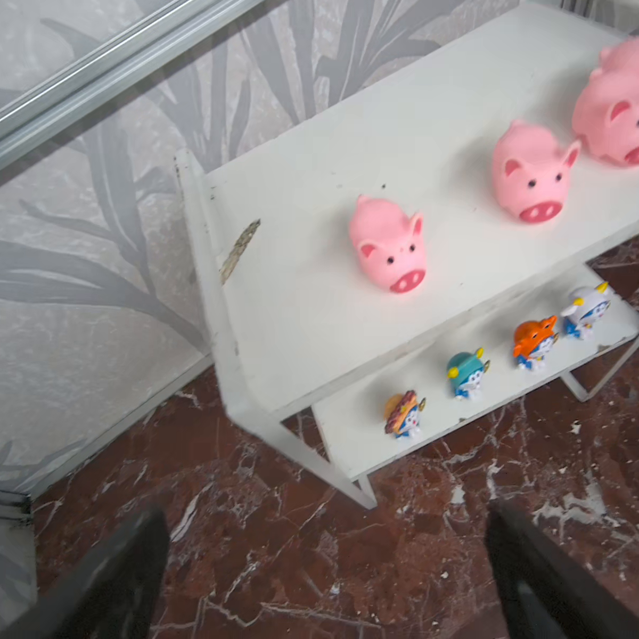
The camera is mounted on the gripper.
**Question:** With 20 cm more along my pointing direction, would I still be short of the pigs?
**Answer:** No

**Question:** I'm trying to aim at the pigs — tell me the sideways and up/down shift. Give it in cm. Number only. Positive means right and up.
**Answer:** (3.1, 4.2)

